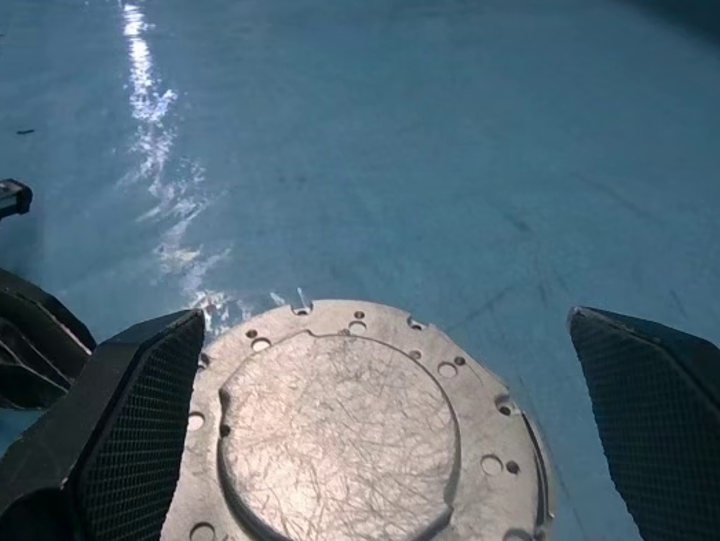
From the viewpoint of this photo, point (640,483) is 8.3 centimetres away.
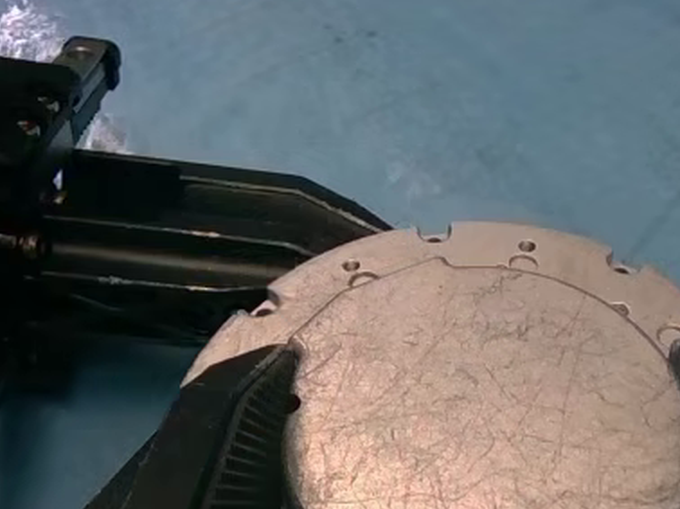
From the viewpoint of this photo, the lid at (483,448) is 8.8 centimetres away.
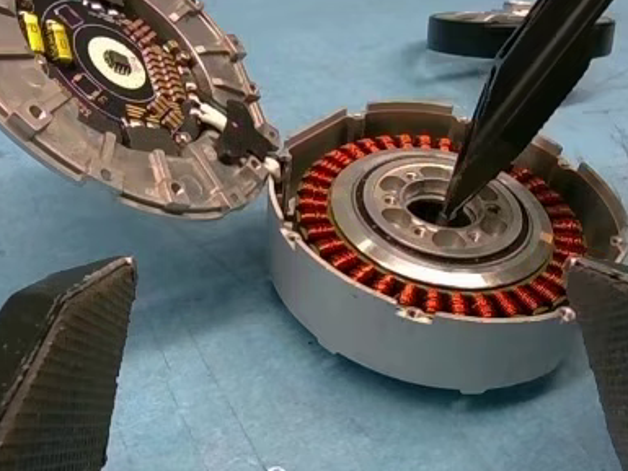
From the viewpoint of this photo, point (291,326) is 18.0 centimetres away.
